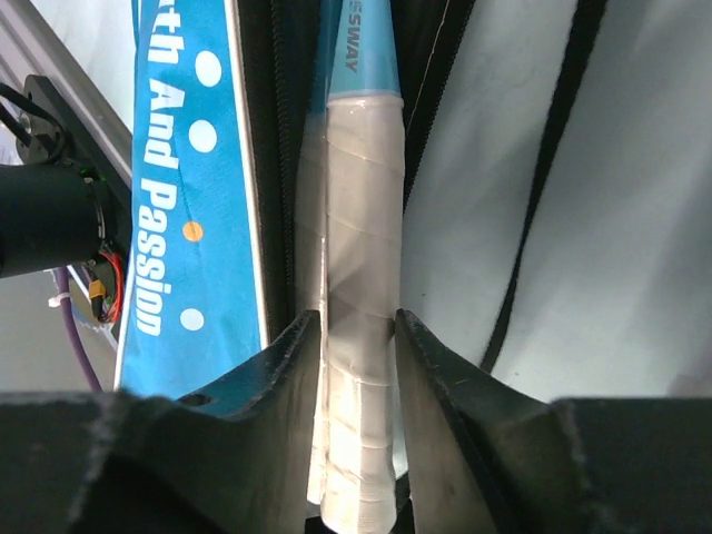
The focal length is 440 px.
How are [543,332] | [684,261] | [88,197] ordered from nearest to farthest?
[684,261], [543,332], [88,197]

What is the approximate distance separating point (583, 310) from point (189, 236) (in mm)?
149

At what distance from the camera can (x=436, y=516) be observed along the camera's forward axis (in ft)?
0.231

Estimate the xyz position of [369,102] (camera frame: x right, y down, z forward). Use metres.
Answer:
(0.003, -0.050, 0.130)

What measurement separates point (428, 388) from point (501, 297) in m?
0.086

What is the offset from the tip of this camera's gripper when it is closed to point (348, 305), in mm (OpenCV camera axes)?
(-3, -5, -7)

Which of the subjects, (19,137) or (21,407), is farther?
(19,137)

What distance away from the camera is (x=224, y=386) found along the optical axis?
8.4cm

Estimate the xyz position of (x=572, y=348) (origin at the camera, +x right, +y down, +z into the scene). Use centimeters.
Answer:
(7.2, 2.7, 14.8)

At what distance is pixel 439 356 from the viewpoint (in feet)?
0.326

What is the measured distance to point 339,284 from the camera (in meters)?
0.143

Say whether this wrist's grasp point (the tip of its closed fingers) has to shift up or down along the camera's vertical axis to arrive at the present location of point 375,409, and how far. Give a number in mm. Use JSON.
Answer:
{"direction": "down", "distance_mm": 30}

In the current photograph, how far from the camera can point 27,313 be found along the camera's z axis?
405 millimetres

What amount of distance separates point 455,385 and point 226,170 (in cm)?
11.8

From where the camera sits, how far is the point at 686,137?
4.67 inches

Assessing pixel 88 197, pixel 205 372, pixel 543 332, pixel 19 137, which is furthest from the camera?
pixel 19 137

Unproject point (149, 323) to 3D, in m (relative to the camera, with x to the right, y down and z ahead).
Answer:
(-0.095, 0.024, 0.195)

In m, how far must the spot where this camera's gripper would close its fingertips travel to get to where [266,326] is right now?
0.034

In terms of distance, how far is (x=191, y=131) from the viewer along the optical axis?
6.45 inches

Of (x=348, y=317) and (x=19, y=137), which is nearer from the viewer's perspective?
(x=348, y=317)

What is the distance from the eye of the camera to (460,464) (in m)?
0.051

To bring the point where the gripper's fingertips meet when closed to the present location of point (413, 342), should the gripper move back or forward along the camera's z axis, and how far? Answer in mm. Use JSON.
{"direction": "back", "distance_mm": 38}

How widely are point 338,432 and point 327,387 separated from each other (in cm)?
1.6

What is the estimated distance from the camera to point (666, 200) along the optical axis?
124 millimetres

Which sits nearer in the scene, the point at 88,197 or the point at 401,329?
the point at 401,329

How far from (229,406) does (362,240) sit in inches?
3.05
